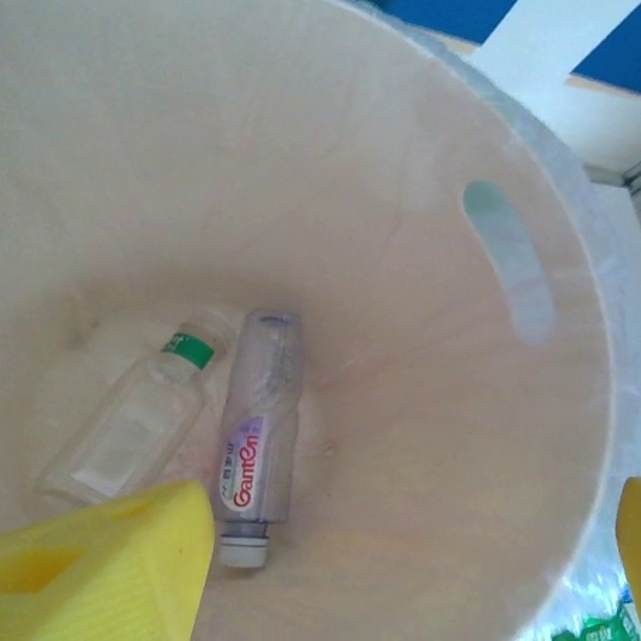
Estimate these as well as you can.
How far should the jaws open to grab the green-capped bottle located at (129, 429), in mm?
61 mm

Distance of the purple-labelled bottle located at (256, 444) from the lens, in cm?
39.0 cm

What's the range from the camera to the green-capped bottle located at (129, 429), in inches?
14.6 in

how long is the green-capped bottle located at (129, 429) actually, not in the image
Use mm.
139 mm

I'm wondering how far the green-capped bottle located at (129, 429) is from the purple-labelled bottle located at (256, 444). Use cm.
8.4 cm

